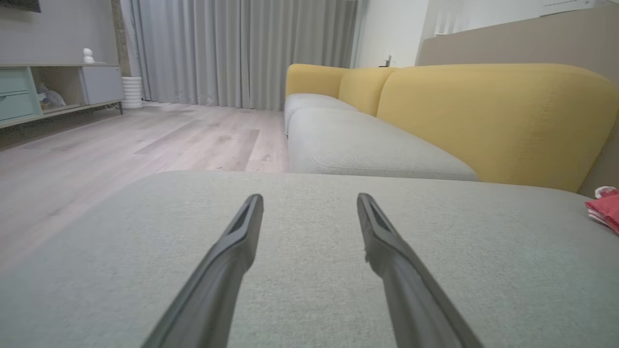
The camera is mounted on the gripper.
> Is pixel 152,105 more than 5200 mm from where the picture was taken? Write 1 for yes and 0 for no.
0
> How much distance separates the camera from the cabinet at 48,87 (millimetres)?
1818 mm.
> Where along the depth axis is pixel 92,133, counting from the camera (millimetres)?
1763 mm.
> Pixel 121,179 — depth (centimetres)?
114.0 cm.
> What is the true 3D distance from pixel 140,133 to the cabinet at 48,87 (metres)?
0.887 m.
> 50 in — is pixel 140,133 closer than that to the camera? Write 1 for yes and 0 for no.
0
